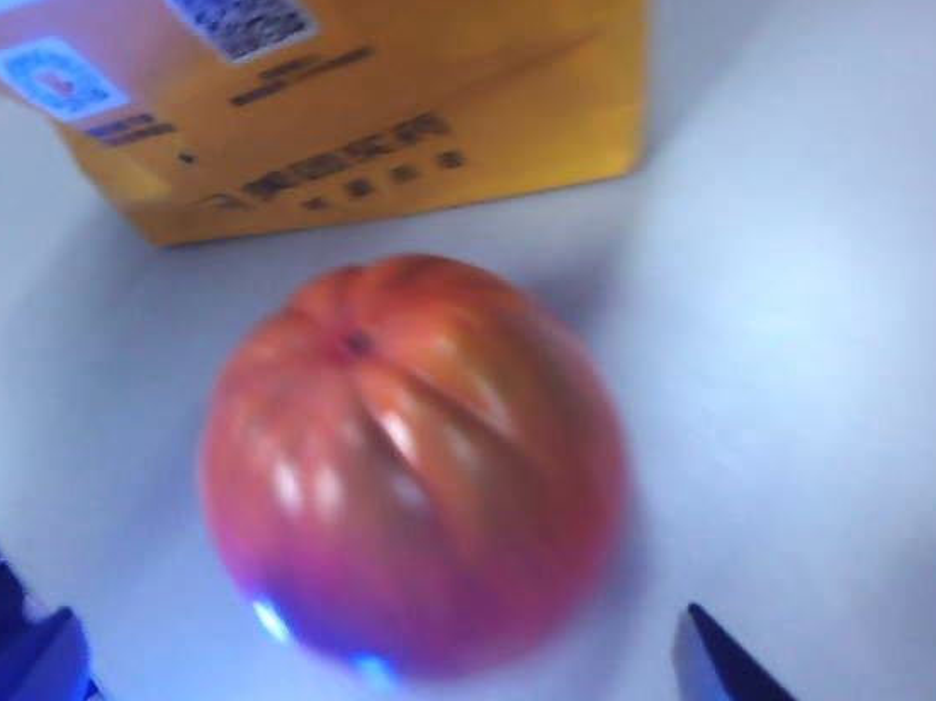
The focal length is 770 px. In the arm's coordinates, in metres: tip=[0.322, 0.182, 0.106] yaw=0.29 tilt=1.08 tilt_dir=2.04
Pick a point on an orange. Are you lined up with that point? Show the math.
Orange: pixel (411, 464)
Going straight down, the gripper lands at: (446, 642)
Offset right in the image ≈ 0.000 m
Offset up in the image ≈ 0.021 m
Image right, in the arm's axes = (cos(yaw), sin(yaw)) = (cos(0.29), sin(0.29)) = (0.958, 0.286)
Image up, in the arm's axes = (-sin(yaw), cos(yaw)) = (-0.286, 0.958)
Move = offset right * image right + offset up * image up = 0.000 * (0.958, 0.286) + 0.021 * (-0.286, 0.958) = (-0.006, 0.020) m
New position = tip + move = (0.322, 0.182) + (-0.006, 0.020) = (0.316, 0.202) m
Length of the move = sqrt((-0.006)^2 + 0.020^2) = 0.021 m
Lined up (within 0.02 m)? 0.021 >= 0.02, so no
